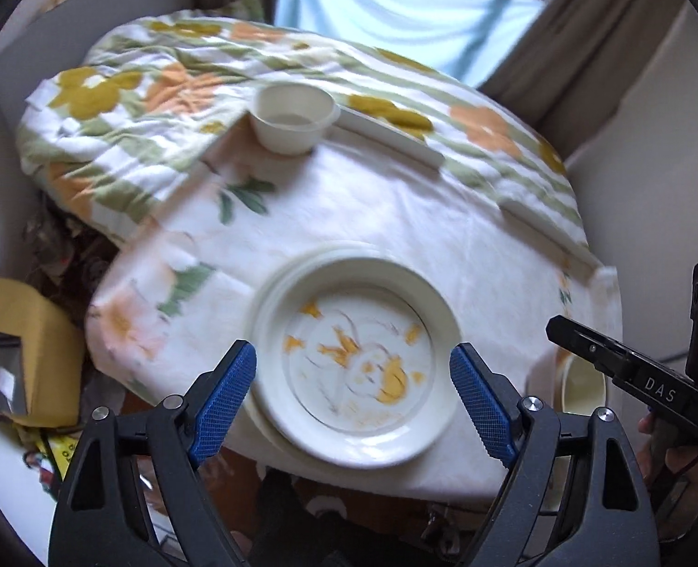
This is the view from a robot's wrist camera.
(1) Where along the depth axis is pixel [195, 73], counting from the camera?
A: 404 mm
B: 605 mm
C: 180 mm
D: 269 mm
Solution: B: 605 mm
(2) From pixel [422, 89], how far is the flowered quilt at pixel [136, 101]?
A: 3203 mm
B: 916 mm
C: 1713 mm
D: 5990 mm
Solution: B: 916 mm
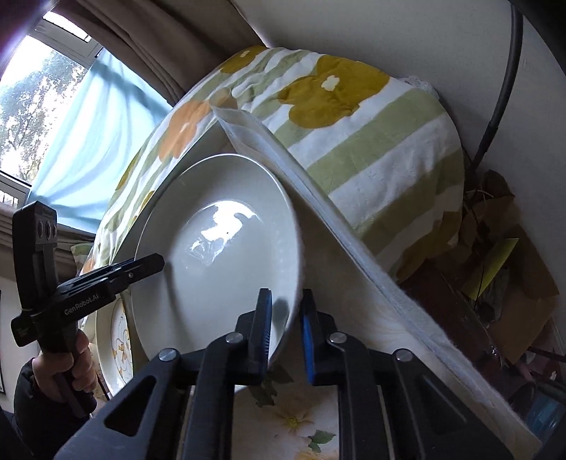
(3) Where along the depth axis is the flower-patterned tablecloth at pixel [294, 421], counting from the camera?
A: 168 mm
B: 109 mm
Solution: B: 109 mm
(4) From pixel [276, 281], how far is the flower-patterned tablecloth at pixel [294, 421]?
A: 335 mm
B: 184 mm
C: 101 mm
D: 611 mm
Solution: C: 101 mm
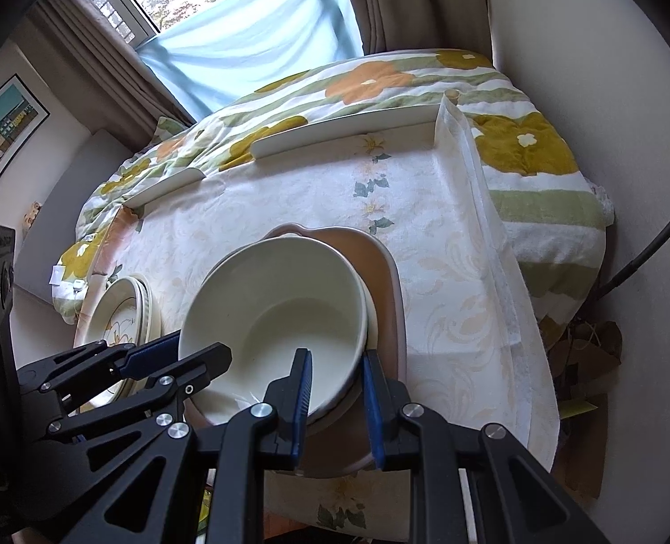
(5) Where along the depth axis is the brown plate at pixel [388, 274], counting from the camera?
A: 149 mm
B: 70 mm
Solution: A: 149 mm
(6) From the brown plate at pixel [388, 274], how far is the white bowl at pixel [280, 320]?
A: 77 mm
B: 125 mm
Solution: A: 77 mm
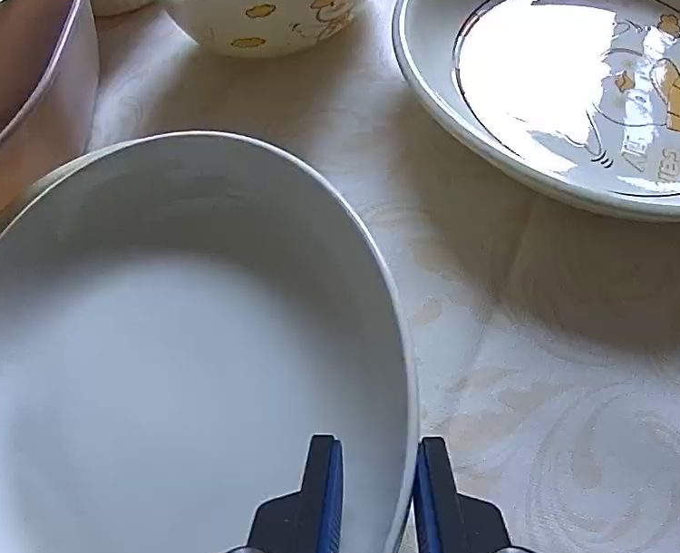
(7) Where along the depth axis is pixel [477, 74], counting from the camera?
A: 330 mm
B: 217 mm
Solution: B: 217 mm
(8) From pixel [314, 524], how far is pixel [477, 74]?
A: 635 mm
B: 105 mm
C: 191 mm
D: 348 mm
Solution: C: 191 mm
